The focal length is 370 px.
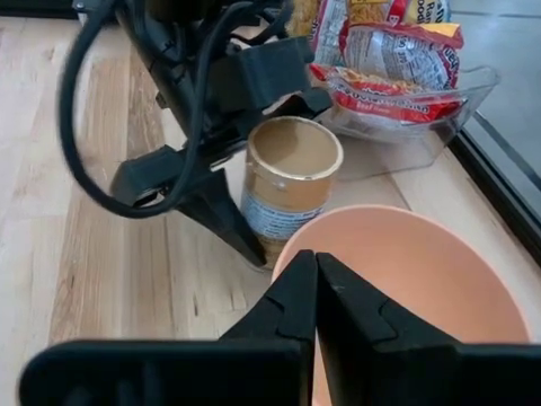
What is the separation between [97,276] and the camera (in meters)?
0.271

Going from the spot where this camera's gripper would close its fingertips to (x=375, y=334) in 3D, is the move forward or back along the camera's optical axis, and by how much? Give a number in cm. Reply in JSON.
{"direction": "back", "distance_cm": 4.9}

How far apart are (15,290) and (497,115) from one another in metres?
2.582

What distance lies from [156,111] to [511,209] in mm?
385

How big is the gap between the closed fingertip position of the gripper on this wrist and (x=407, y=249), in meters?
0.171

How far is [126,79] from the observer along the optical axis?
1.438ft

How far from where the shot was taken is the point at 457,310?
238 mm

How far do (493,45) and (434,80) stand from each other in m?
3.305

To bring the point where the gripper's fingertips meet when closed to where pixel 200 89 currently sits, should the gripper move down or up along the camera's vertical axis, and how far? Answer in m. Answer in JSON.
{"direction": "up", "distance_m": 0.084}

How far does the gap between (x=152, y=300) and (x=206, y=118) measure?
5.28 inches

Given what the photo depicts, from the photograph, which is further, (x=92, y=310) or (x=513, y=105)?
(x=513, y=105)

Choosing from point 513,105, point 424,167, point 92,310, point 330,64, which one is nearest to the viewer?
point 92,310

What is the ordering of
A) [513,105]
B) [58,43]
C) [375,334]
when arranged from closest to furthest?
[375,334] < [58,43] < [513,105]

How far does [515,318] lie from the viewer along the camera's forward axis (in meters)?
0.207

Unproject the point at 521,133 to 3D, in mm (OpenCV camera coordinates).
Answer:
(1482, -410, 2103)

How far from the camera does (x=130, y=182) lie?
0.664ft

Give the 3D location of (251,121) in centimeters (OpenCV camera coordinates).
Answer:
(-1.3, -5.6, 25.3)

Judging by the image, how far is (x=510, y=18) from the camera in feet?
11.133

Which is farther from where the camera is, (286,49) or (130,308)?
(130,308)

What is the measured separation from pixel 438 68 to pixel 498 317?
0.223m

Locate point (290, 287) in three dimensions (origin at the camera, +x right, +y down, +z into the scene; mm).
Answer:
(4, 18, 79)

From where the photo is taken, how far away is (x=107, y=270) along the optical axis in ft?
0.906

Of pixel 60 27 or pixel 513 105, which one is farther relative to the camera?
pixel 513 105

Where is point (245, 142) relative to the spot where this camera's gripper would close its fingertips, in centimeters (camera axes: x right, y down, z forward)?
(-3.2, -6.1, 14.9)

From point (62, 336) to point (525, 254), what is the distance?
0.392m

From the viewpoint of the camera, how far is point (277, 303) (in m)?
0.071

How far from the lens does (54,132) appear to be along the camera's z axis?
36.4 centimetres
